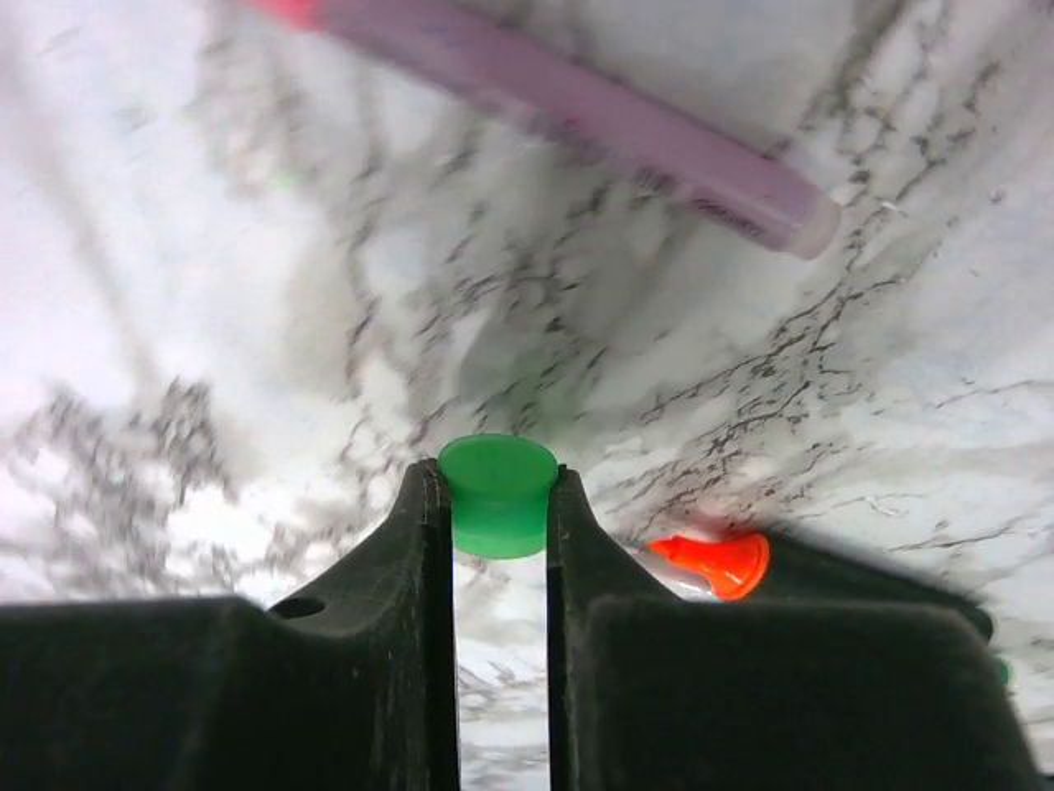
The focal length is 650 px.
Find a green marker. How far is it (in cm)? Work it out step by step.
Pixel: (499, 477)
Opposite edges: (498, 435), (498, 557)
Size in pixels = 557 - 435 = 122 px
Physical size ≈ 2.7 cm
Distance = focal length * physical size / size in pixels = 650 * 2.7 / 122 = 14.4 cm
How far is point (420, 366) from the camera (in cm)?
15.4
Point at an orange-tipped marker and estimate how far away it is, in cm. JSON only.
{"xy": [733, 564], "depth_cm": 17.3}
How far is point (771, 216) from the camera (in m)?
0.096
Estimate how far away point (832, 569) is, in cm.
17.2
